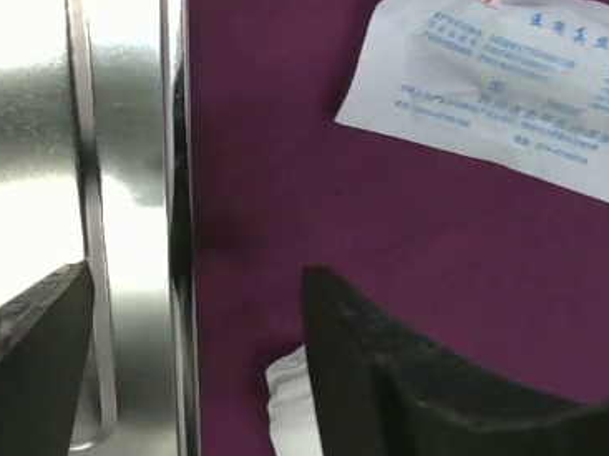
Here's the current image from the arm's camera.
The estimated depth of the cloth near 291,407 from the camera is 194 mm.
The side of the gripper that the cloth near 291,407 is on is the right.
